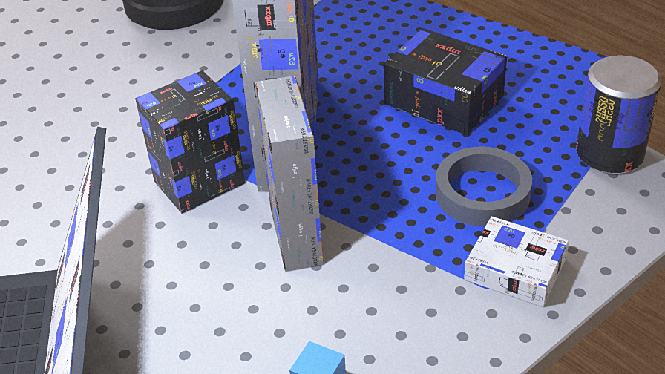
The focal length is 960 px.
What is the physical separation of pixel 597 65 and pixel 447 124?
0.612ft

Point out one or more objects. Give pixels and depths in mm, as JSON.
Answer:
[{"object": "box", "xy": [290, 171], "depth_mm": 876}, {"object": "can", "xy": [617, 113], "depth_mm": 988}]

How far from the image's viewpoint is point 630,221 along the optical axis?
992 millimetres

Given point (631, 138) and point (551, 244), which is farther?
point (631, 138)

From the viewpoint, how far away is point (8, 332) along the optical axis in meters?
0.904

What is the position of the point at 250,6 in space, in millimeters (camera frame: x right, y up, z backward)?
(-76, 168, -893)

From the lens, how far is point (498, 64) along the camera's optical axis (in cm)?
110.5

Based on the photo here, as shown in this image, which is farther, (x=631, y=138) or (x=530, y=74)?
(x=530, y=74)

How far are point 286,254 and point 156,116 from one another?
0.192 m

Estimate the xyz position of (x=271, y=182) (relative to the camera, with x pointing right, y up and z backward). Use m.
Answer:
(-0.060, 0.004, -0.936)

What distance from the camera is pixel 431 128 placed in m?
1.119

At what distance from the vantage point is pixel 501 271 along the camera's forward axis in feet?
2.994

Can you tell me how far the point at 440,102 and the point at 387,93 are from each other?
0.240 ft

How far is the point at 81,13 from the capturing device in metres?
1.343

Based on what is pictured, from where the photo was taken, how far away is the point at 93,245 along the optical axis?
0.745 m

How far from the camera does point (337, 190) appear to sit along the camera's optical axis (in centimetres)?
104.7

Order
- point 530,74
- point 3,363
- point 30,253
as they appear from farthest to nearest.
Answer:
point 530,74
point 30,253
point 3,363

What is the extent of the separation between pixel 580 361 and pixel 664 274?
330 mm
